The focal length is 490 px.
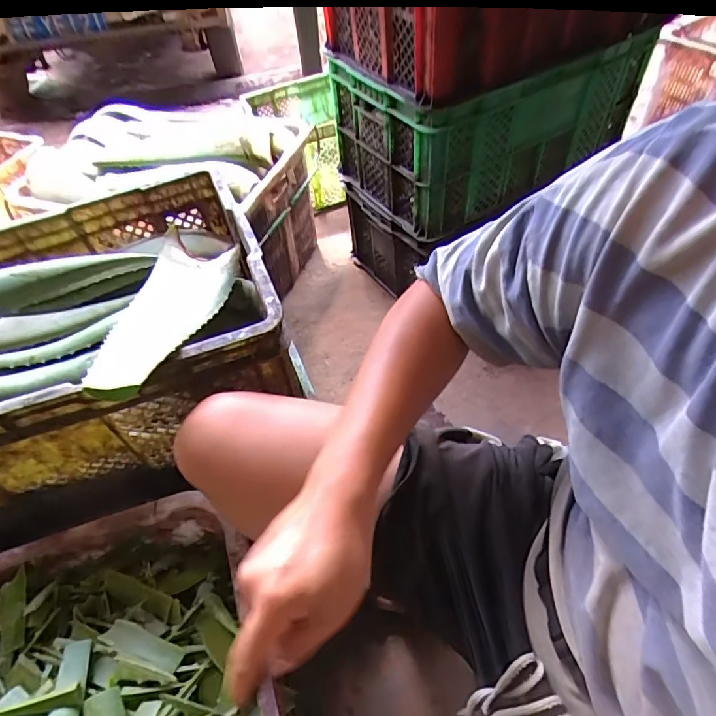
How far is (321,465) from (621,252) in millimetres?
251

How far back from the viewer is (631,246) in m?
0.26

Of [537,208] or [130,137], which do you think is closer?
[537,208]

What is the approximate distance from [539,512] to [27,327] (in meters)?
0.76

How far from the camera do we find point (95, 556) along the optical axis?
63.9cm

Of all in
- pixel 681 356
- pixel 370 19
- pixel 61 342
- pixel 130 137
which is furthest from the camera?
pixel 130 137

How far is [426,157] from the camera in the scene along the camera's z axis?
0.98 meters

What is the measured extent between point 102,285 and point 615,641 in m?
0.80

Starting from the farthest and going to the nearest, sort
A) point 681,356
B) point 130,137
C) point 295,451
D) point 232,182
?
point 130,137, point 232,182, point 295,451, point 681,356

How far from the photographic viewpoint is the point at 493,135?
1.03 metres

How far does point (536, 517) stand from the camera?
490 mm

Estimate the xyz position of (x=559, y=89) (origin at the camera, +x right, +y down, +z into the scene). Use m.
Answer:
(0.439, -0.585, 1.062)

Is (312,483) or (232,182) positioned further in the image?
(232,182)

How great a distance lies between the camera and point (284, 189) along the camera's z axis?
4.465 ft

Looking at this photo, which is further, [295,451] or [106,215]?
[106,215]

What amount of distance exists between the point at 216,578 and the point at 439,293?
1.500ft

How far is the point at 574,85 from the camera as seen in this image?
3.555 ft

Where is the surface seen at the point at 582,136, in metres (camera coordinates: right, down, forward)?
(0.559, -0.551, 1.215)

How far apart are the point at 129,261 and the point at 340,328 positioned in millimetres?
736

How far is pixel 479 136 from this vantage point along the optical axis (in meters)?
1.01

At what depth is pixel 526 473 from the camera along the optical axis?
0.52 m

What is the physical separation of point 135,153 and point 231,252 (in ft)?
2.62

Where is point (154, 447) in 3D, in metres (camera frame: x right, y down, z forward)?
(-0.271, 0.120, 0.649)
